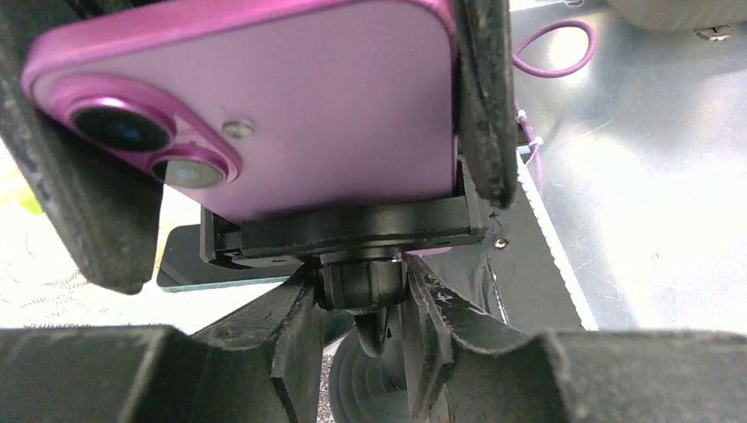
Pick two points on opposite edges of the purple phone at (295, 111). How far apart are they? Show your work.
Real size ≈ 7.0 cm
Edges: (44, 111), (451, 111)
Size in pixels = 451 - 44 = 407 px
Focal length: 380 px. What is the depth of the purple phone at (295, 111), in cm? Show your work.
Depth = focal length × real size / size in pixels = 380 × 7.0 / 407 = 6.5 cm
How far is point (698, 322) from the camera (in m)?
0.29
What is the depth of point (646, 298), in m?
0.31
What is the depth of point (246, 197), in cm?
10.0
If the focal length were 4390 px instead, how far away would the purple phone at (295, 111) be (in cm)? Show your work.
Depth = focal length × real size / size in pixels = 4390 × 7.0 / 407 = 75.5 cm
